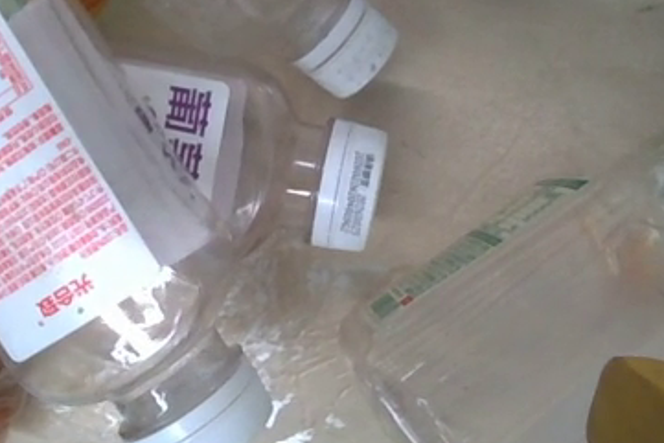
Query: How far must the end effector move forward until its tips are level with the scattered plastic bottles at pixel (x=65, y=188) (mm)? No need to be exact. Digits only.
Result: 85
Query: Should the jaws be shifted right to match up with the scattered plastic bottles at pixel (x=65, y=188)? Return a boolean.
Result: False
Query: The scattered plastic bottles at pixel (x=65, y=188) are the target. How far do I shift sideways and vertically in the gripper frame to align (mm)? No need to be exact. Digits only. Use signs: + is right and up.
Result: -42, -22
